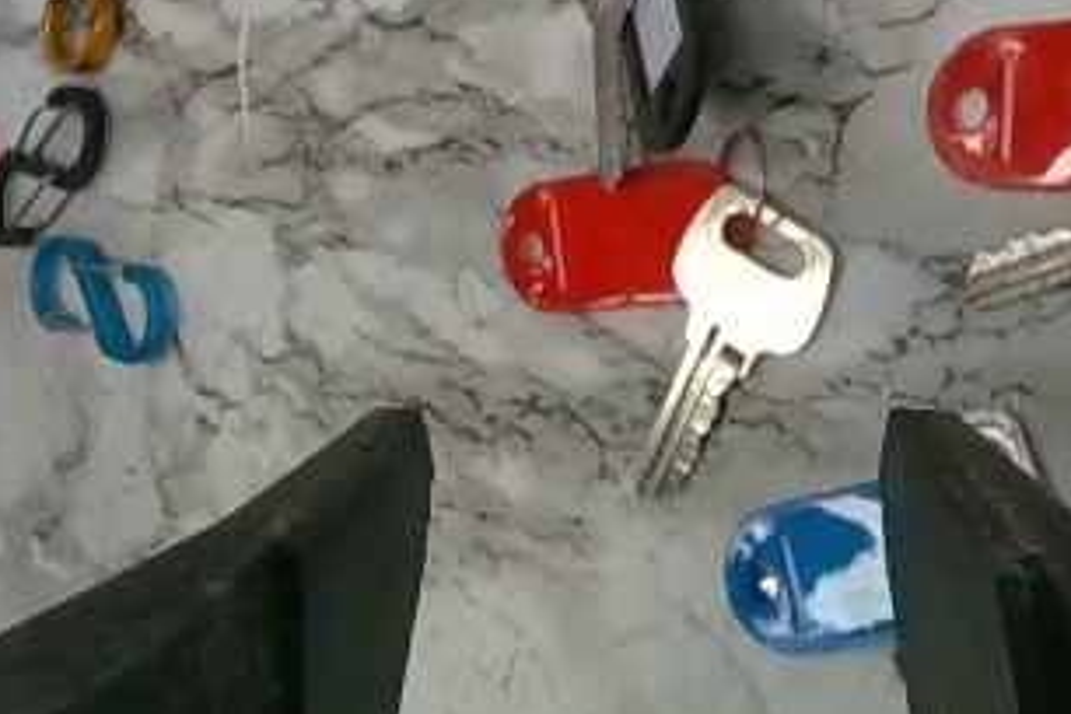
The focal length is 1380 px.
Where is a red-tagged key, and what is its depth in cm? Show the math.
Location: (631, 243)
Endpoints: (611, 186), (627, 307)
Size in pixels = √((627 - 611)² + (307 - 186)²) = 122 px
Physical size ≈ 2.0 cm
Depth = focal length · physical size / size in pixels = 1380 · 2.0 / 122 = 22.6 cm
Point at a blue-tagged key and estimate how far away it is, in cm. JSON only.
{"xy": [806, 572], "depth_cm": 20.0}
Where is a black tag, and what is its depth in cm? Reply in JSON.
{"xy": [670, 19], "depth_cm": 20.0}
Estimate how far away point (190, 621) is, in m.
0.087
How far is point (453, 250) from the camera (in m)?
0.248
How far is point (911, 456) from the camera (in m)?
0.134
